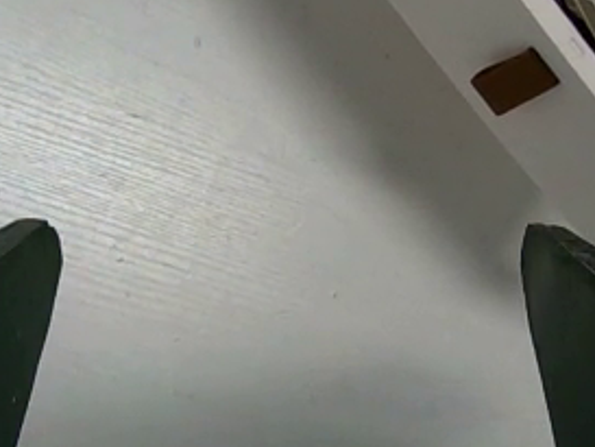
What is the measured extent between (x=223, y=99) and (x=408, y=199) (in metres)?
0.121

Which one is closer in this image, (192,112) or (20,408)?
(20,408)

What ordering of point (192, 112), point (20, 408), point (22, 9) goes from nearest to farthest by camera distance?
1. point (20, 408)
2. point (22, 9)
3. point (192, 112)

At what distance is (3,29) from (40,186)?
75 millimetres

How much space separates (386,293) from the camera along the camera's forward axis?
47.0cm

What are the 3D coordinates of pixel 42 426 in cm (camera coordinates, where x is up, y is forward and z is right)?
(-8.9, 38.7, -11.2)

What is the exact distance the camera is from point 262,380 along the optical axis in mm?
434

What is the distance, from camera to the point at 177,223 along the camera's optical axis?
422 mm

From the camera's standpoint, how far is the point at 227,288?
431mm

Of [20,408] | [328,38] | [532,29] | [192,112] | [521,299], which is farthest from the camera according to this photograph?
[521,299]

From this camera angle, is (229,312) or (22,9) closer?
(22,9)

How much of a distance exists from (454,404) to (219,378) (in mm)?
140

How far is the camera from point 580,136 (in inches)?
14.97

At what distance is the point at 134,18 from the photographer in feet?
1.377

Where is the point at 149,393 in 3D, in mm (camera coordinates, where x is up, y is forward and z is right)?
(-79, 409, -69)

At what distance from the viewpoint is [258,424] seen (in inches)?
17.00

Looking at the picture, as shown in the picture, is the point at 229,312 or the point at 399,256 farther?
the point at 399,256

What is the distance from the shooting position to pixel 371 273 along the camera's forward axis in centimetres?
46.7

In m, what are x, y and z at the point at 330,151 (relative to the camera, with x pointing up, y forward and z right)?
(0.039, 0.462, 0.018)

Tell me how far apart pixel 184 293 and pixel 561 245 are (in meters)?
0.306

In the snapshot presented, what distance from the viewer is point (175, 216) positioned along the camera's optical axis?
0.422m

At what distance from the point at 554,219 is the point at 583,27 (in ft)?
0.471
